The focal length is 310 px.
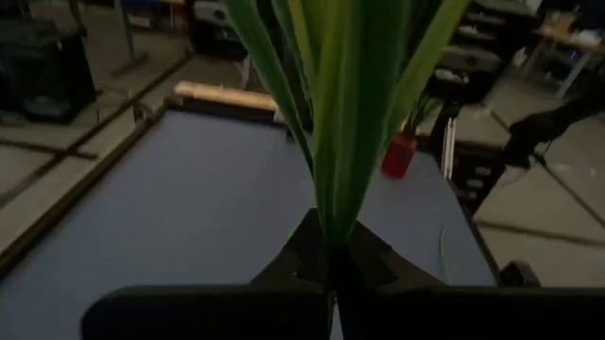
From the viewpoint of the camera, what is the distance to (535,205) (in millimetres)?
2195

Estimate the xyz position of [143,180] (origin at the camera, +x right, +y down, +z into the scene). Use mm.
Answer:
(-309, 16, 583)

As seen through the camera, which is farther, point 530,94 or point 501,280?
point 530,94

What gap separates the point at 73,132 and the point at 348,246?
8.242 ft

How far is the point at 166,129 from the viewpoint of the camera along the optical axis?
0.74 metres

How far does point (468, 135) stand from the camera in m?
2.92

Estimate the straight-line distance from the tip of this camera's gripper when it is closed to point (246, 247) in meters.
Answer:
0.41

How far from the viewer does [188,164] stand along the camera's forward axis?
64.3 centimetres

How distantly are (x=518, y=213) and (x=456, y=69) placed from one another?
7.869 ft

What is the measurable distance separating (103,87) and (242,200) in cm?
267.8

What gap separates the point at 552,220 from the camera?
2079 mm

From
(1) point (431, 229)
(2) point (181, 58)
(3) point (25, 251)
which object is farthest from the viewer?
(2) point (181, 58)

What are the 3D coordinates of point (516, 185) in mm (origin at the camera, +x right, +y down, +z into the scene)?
(1667, 101, 2384)

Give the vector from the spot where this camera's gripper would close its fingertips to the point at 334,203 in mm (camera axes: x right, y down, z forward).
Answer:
(-2, -11, -25)

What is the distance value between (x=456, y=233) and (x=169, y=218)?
0.54m

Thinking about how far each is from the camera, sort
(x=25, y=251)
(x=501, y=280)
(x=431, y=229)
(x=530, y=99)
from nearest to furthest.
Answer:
1. (x=25, y=251)
2. (x=501, y=280)
3. (x=431, y=229)
4. (x=530, y=99)

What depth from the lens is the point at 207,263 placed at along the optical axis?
46.1 centimetres

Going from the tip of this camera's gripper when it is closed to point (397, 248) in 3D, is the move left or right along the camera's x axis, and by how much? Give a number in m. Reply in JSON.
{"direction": "right", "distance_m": 0.155}

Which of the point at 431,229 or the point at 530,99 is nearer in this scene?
the point at 431,229

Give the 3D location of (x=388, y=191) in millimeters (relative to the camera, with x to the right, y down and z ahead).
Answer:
(184, 41, 676)

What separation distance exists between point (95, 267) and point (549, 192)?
2953 millimetres

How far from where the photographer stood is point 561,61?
4553 millimetres

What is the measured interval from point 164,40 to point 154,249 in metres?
4.06

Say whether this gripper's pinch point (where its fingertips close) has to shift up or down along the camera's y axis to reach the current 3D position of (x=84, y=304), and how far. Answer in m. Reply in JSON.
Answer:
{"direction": "down", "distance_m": 0.150}

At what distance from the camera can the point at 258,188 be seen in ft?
2.02

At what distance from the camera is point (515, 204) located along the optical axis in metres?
2.17

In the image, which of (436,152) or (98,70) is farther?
(98,70)
